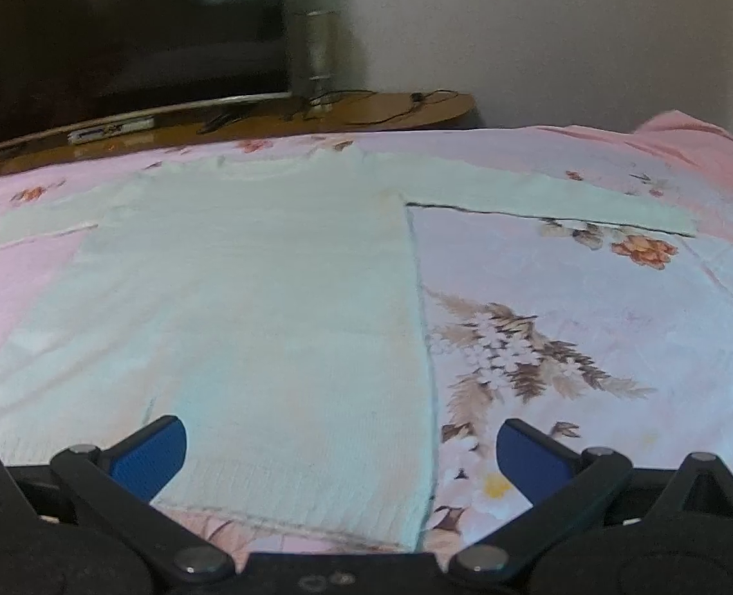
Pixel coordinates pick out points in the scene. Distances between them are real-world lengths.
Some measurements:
How much is the distance from point x=290, y=534 to point x=106, y=148? -> 1.21 m.
Tell me how far into the scene point x=290, y=534 sits, measured from the camera. -> 0.22 m.
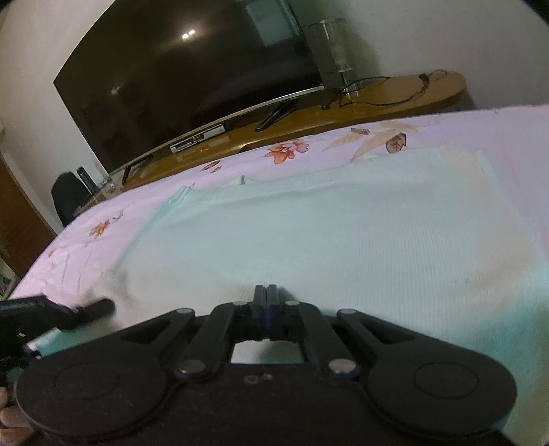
How much is the distance from point x=284, y=123 to point x=376, y=238? -> 0.63 m.
Tell me how far into the scene point x=92, y=50 sits, measured from the camera. -> 0.67 m.
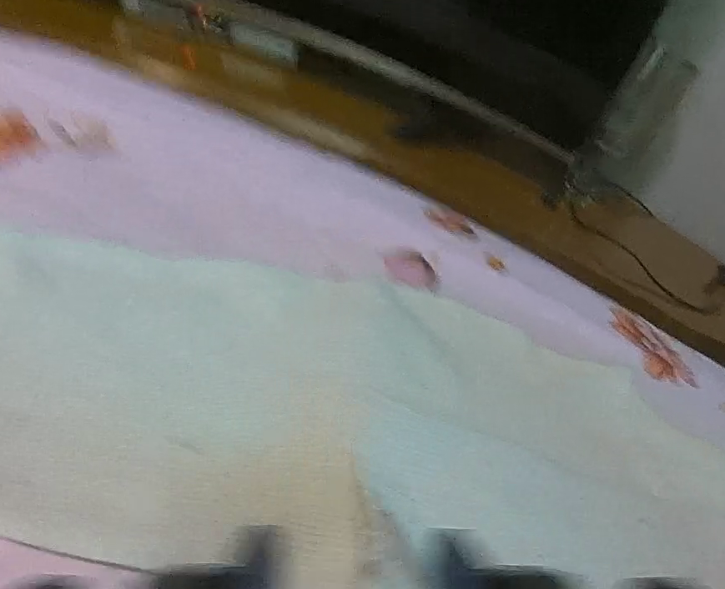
How much is the distance from point x=551, y=339 to point x=471, y=430? -> 0.10 m.
Tell me how far into the scene point x=116, y=338 sits, measured from the camera. -> 0.18 m.
